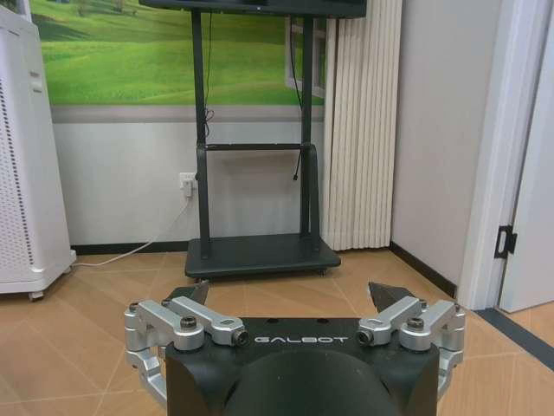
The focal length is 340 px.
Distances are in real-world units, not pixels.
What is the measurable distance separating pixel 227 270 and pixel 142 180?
71.0 centimetres

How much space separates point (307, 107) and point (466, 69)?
684mm

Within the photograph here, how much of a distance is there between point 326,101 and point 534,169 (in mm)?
899

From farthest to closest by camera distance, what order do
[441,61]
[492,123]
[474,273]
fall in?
[441,61], [474,273], [492,123]

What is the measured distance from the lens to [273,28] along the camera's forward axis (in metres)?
1.662

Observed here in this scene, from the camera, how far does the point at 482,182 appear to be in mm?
1201

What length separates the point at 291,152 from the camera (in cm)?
182.7

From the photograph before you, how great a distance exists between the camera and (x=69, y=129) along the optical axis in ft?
5.426

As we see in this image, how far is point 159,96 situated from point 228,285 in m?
0.983

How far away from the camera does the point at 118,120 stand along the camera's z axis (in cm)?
167.4

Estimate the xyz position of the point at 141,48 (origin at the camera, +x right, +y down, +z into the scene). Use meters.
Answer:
(-0.628, -0.777, 1.608)

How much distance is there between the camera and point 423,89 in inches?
59.70

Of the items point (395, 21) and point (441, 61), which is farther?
point (395, 21)

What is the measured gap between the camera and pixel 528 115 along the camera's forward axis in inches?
44.40

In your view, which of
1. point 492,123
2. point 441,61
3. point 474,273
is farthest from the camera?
point 441,61

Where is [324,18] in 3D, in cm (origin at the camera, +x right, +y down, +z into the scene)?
(25.3, -94.9, 165.6)

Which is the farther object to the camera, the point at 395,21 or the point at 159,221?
the point at 159,221

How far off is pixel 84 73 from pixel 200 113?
59.5 cm

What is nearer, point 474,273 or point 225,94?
point 474,273

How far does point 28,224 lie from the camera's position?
1.245 m

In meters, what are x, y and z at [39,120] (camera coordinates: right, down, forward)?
(-0.912, -0.353, 1.311)

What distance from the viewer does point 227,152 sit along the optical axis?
69.97 inches

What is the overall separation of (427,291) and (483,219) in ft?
1.307
